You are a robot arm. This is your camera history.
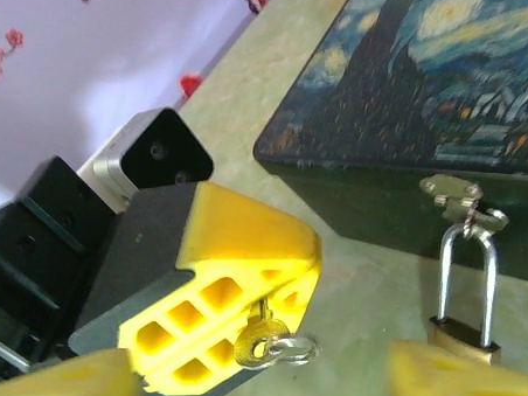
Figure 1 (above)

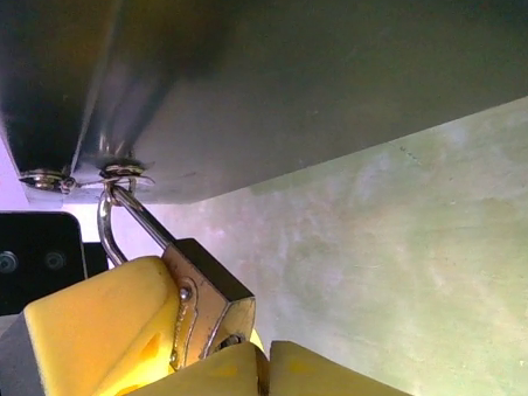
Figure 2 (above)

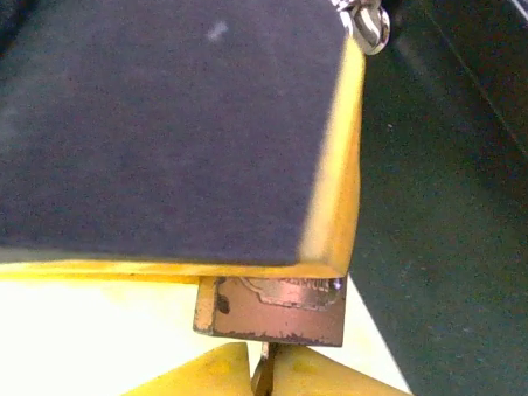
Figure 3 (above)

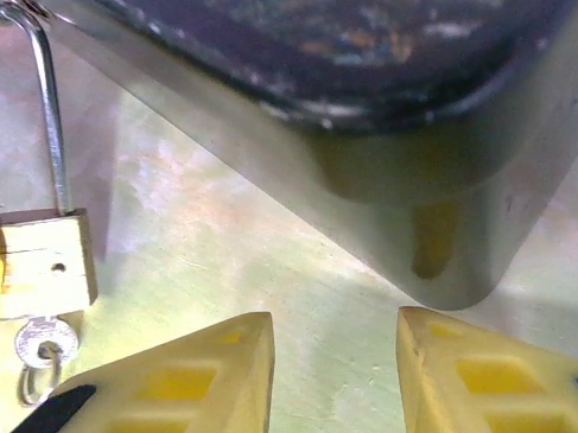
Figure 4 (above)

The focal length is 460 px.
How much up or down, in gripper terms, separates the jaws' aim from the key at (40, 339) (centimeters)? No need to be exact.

3 down

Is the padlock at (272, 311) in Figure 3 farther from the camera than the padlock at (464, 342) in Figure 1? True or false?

false

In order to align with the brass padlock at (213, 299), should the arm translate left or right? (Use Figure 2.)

left

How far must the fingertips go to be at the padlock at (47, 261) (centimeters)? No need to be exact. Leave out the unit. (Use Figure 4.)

8

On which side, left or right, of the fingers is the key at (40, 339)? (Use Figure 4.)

left

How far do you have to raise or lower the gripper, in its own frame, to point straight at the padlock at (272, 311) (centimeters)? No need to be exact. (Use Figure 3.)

2 up

